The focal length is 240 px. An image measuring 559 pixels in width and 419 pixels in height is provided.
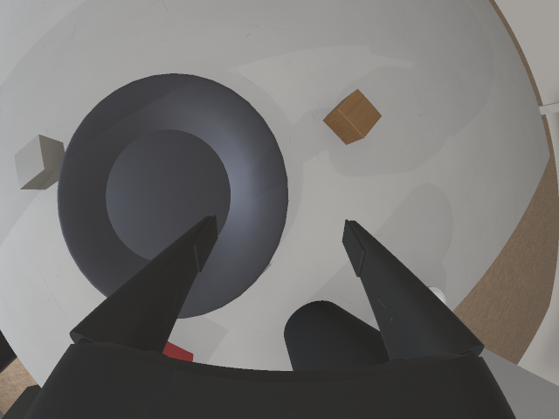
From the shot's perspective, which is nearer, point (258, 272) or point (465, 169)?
point (258, 272)

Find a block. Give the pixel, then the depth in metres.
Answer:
(353,118), 0.147 metres

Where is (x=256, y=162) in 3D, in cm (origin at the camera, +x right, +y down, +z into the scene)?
(-1.5, -3.0, 14.7)

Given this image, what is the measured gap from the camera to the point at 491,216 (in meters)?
0.236

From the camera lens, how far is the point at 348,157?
0.177 metres

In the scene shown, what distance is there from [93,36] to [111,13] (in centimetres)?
2.8

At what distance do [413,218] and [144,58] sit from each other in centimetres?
26.8

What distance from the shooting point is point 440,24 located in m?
0.206

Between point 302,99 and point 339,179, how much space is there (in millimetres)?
68

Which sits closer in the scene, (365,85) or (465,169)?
(365,85)

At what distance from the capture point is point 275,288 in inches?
6.64

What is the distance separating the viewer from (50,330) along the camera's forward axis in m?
0.123

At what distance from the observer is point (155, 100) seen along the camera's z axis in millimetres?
130

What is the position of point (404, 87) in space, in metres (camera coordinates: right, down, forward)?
(0.123, -0.120, 0.189)

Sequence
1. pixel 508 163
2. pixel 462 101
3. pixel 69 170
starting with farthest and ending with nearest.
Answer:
pixel 508 163 > pixel 462 101 > pixel 69 170

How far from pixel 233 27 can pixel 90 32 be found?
0.135 meters

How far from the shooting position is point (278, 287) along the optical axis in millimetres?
169

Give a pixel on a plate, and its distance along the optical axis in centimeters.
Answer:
[170, 182], 14.4 centimeters

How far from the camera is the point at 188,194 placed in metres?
0.148
